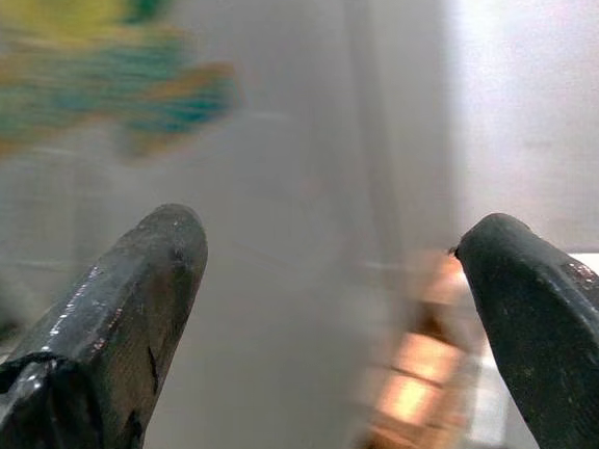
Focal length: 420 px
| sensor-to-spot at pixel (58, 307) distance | 6.3 centimetres. |
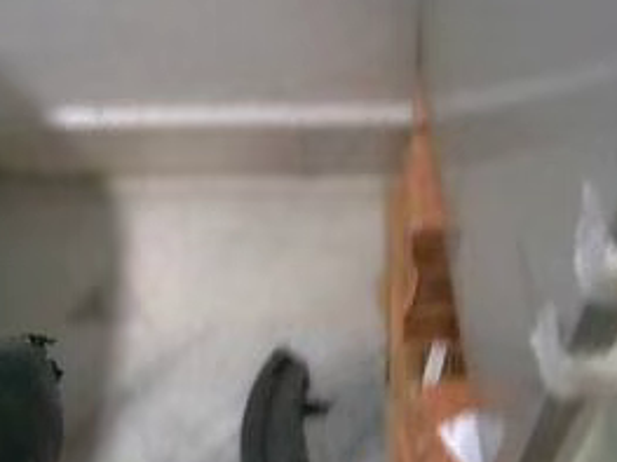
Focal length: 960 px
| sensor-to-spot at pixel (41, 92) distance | 89.4 centimetres. |
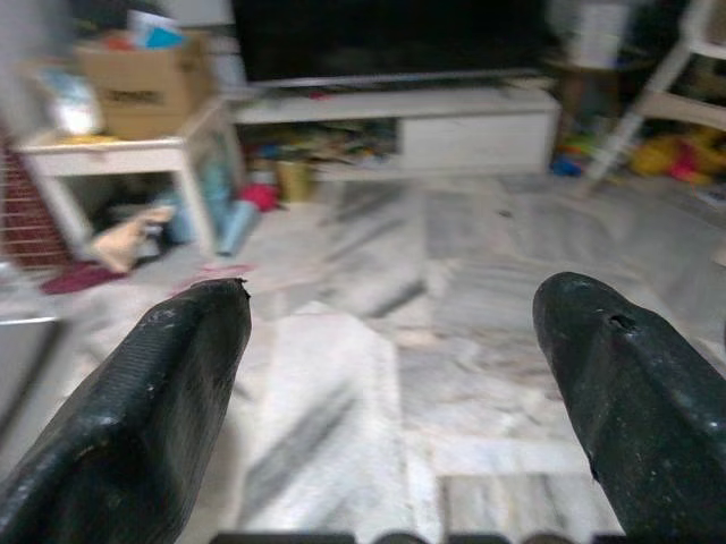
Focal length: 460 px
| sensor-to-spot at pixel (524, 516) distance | 83.3 centimetres. |
